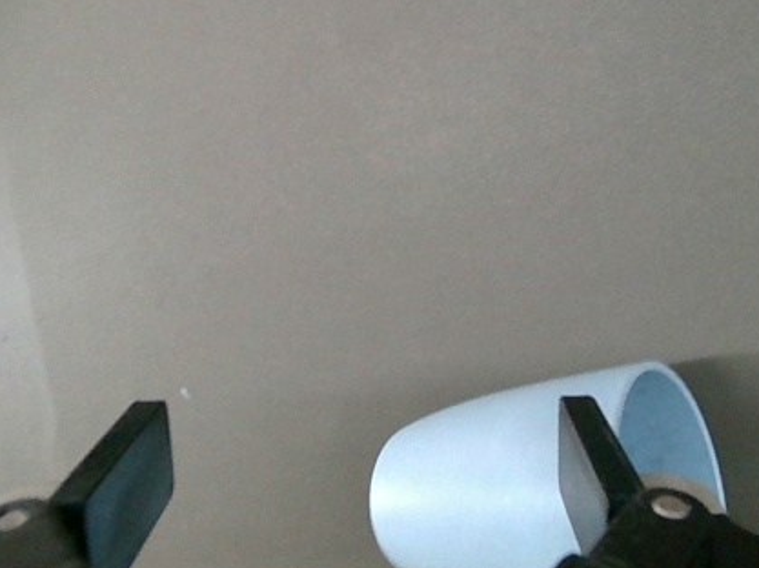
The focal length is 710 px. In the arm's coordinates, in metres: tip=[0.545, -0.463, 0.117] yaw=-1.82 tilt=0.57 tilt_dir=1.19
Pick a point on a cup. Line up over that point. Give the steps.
Cup: pixel (508, 490)
Where the gripper would land: (561, 334)
Gap right in the picture ≈ 0.021 m (measured in the arm's xy plane; from this camera angle, the point appears left of the landing spot)
Gap up in the picture ≈ -0.017 m
Picture right, in the arm's axes = (cos(yaw), sin(yaw)) = (cos(-1.82), sin(-1.82)) = (-0.247, -0.969)
Picture up, in the arm's axes = (-sin(yaw), cos(yaw)) = (0.969, -0.247)
Move = gap right × picture right + gap up × picture up = 0.021 × (-0.247, -0.969) + (-0.017) × (0.969, -0.247) = (-0.022, -0.016) m
Goal = tip + move = (0.545, -0.463) + (-0.022, -0.016) = (0.523, -0.479) m
Length of the move = √((-0.022)² + (-0.016)²) = 0.027 m
Lined up before moving (within 0.02 m)? 0.027 ≥ 0.02, so no
